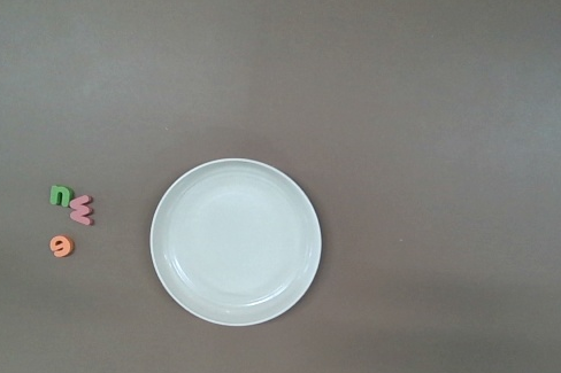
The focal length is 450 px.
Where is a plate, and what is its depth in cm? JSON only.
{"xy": [236, 234], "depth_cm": 53.5}
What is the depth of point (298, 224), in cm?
52.5
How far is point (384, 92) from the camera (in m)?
0.51
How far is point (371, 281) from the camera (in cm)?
54.3
